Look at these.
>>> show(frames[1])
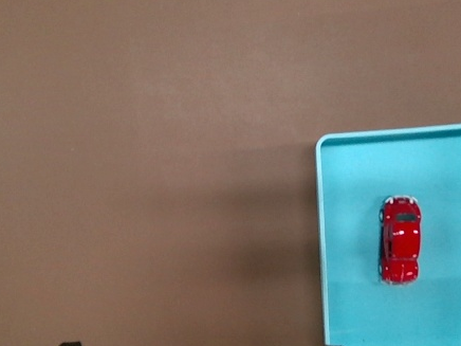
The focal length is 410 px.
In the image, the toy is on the right.
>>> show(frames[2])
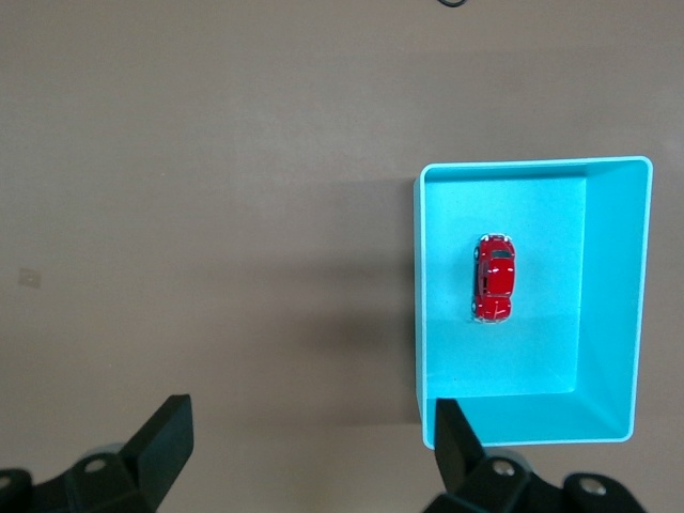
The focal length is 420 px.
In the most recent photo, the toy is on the right.
